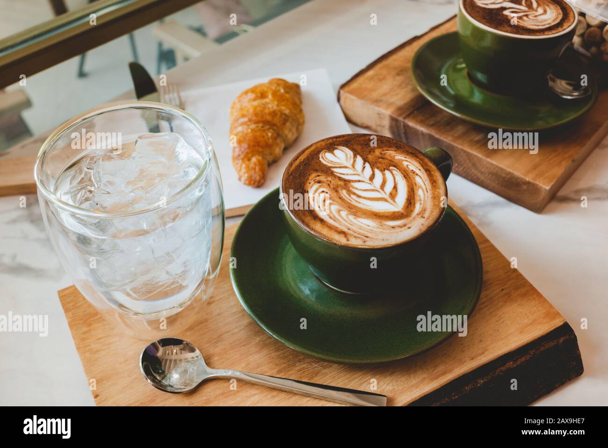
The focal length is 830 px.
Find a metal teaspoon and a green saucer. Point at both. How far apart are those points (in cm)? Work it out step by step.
Metal teaspoon: at (194, 370), depth ≈ 47.7 cm
Green saucer: at (349, 312), depth ≈ 48.7 cm
Offset in the image plane ≈ 9.6 cm
Depth offset = 48.7 − 47.7 = 1.0 cm
Total distance = √(offset in the image plane² + depth offset²) = √(9.6² + 1.0²) = 9.7 cm
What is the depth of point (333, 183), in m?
0.48
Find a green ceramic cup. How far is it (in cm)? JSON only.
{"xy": [358, 259], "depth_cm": 45.2}
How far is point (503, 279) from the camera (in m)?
0.52
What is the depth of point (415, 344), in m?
0.47
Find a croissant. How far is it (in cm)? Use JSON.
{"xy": [264, 127], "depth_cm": 62.8}
